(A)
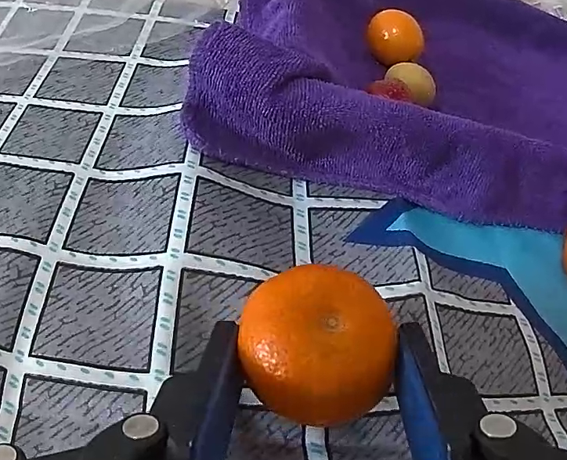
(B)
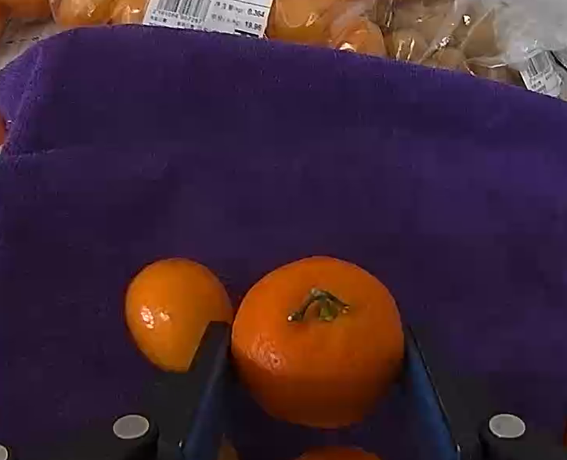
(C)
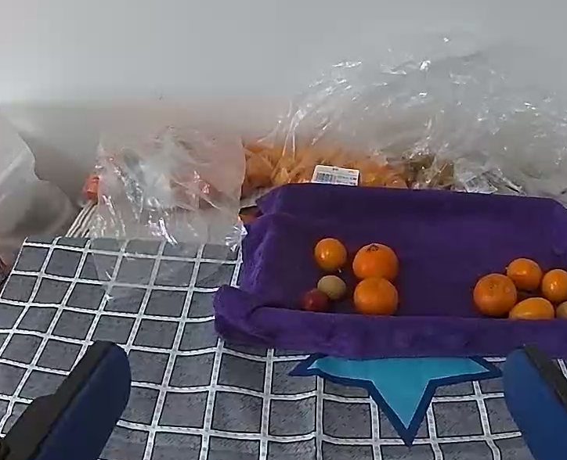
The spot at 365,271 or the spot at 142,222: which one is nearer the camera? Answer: spot at 365,271
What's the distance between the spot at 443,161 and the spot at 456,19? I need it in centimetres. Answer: 19.6
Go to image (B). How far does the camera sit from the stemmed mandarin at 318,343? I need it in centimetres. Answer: 10.0
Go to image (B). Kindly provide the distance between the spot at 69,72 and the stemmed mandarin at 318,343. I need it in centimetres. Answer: 12.8
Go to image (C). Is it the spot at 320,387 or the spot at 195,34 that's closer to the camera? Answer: spot at 320,387
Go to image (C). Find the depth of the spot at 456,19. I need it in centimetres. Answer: 56.1
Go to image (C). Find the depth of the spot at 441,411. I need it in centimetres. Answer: 33.9
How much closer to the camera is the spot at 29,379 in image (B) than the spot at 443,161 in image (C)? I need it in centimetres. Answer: 46.0
